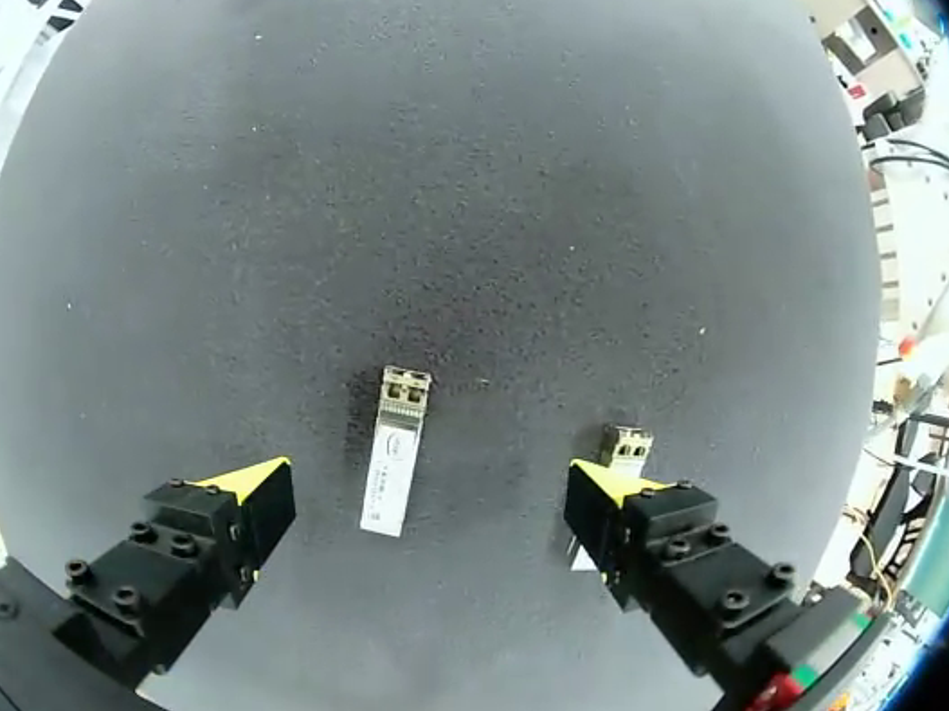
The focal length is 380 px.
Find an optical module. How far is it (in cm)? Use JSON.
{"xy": [395, 472], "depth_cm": 11.4}
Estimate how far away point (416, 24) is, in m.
0.123
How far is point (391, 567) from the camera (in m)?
0.121
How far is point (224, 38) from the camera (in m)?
0.127
